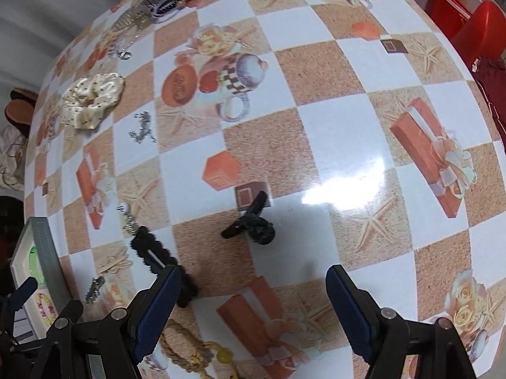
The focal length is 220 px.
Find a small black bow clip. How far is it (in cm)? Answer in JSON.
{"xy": [253, 222], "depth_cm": 15.8}
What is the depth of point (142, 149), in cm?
19.6
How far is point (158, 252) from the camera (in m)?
0.184
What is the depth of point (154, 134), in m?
0.193
